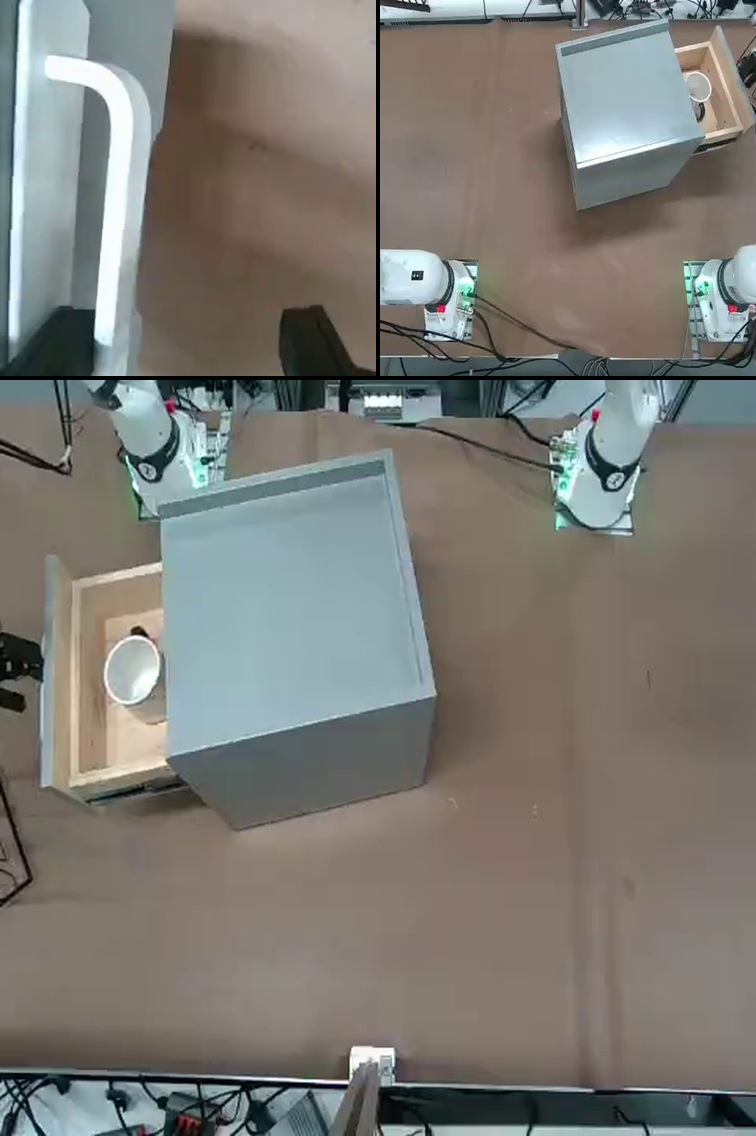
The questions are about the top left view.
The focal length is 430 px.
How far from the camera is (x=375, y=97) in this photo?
32.4cm

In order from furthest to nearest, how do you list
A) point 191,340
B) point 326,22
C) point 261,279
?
point 191,340
point 261,279
point 326,22

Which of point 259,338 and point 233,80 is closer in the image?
point 233,80

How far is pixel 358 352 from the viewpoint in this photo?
37.1 centimetres

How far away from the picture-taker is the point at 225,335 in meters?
0.420

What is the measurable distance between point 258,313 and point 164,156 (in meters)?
0.172

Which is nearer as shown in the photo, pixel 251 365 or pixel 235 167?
pixel 235 167

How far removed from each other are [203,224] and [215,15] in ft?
0.612

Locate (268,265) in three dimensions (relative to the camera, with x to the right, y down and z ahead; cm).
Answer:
(7.3, 7.1, 38.8)

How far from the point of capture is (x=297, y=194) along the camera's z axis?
0.364 m

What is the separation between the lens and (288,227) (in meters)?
0.373

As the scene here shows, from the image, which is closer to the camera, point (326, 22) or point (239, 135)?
point (326, 22)

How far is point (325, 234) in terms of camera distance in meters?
0.361

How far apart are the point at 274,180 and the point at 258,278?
0.094m

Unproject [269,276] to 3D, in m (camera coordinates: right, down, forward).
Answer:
(0.075, 0.081, 0.389)

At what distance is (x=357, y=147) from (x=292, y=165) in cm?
5.6

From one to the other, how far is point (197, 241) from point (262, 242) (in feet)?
0.209

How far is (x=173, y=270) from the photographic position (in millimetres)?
427

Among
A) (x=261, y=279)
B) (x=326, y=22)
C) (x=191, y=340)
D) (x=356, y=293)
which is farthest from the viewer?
(x=191, y=340)

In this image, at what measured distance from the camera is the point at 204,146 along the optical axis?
38.7cm

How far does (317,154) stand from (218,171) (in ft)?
0.295

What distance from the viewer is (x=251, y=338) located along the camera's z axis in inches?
16.13

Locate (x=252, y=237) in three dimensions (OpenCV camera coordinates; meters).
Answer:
(0.059, 0.045, 0.388)
